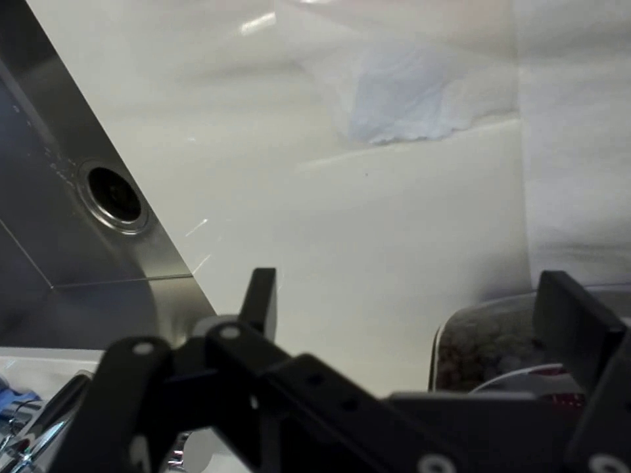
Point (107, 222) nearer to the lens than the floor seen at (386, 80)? The camera can't see the floor from here.
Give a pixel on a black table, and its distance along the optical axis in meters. I can't see the black table here.
what is distance of point (69, 94) to the camera Approx. 0.597 m.
Where in the image can you see a tissue? (403, 98)
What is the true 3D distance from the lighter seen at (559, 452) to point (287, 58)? I don't see a lighter.
